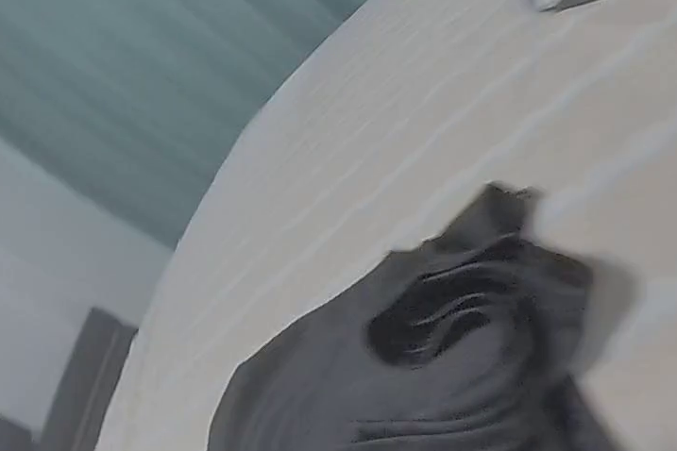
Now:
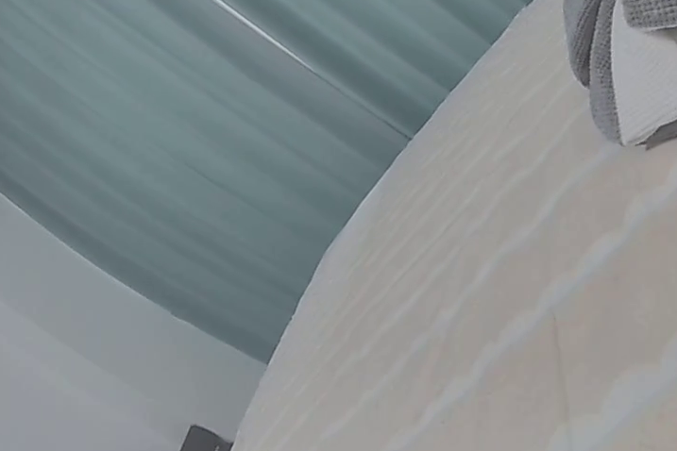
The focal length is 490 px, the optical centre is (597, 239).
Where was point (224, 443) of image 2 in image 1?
[125, 324]
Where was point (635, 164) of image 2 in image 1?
[544, 22]
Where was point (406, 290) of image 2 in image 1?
[358, 125]
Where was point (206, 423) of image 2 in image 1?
[106, 305]
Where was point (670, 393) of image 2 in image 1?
[550, 118]
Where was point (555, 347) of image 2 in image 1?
[486, 118]
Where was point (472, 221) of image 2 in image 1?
[420, 69]
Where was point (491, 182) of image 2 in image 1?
[437, 43]
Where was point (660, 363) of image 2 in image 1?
[546, 108]
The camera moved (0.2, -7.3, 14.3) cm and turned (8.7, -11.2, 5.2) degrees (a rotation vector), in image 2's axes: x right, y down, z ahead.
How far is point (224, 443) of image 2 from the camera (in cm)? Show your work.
Match in image 1: (125, 324)
Lens distortion: too large to triangulate
Depth by eye ≈ 184.8 cm
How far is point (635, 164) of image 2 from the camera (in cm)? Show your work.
Match in image 1: (544, 22)
Lens distortion: too large to triangulate
Depth by eye ≈ 23.6 cm
